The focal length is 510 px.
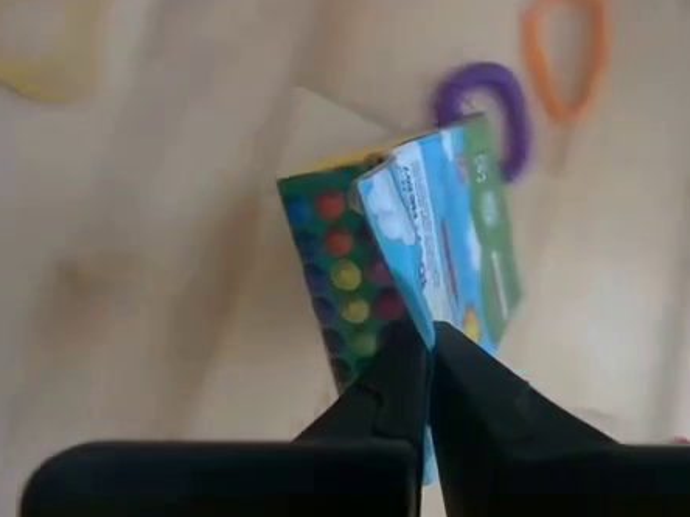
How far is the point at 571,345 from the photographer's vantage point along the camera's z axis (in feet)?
0.785

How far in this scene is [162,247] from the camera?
6.19 inches

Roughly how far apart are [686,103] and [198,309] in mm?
296

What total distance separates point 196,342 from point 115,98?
0.251 feet

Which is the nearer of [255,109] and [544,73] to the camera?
[255,109]

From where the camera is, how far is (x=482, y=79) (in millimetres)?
207

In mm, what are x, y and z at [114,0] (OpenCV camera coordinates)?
(-66, -75, 150)

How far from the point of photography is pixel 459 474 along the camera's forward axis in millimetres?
75

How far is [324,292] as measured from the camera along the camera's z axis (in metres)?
0.107

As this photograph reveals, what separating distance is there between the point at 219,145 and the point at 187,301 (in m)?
0.051

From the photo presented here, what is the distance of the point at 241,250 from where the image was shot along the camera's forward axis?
0.168 m

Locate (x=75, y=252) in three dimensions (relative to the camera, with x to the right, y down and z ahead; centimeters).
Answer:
(-7.5, -0.2, 14.7)

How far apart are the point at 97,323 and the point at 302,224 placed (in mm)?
80

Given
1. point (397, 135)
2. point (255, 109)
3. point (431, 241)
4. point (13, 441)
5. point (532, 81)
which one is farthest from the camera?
point (532, 81)

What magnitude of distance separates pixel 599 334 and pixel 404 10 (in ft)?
0.597

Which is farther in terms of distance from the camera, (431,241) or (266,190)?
(266,190)

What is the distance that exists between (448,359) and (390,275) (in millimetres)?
19

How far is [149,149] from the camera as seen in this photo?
6.10 inches

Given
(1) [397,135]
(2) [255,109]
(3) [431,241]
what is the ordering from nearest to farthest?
(3) [431,241] < (2) [255,109] < (1) [397,135]

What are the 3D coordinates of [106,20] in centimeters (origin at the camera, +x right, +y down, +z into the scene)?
(-6.8, -6.9, 14.9)

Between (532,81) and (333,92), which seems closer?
(333,92)

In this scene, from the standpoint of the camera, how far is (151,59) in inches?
6.09

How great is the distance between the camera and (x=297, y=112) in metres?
0.175
